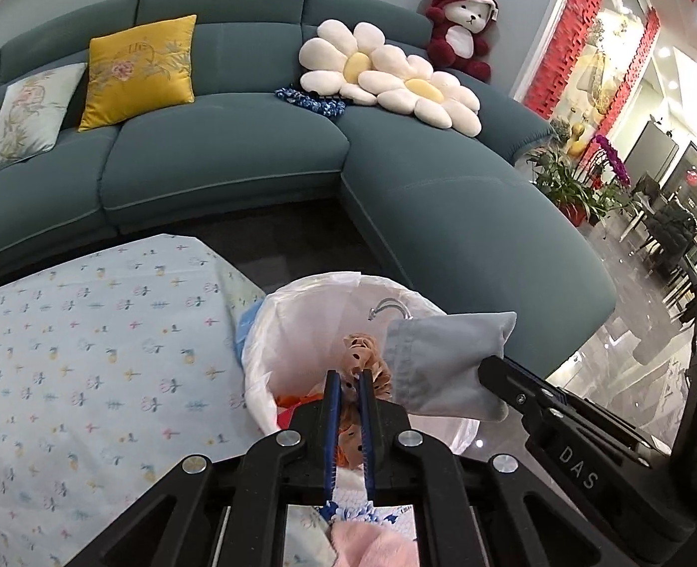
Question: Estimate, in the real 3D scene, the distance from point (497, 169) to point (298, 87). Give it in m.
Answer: Approx. 0.823m

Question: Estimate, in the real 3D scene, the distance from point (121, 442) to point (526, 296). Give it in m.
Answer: Approx. 0.677m

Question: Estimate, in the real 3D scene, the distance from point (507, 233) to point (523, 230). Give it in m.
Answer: Approx. 0.074m

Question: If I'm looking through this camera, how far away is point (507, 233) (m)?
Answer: Approx. 0.641m

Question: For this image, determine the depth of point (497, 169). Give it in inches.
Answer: Approx. 34.9in

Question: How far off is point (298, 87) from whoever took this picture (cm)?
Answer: Approx. 104.9cm

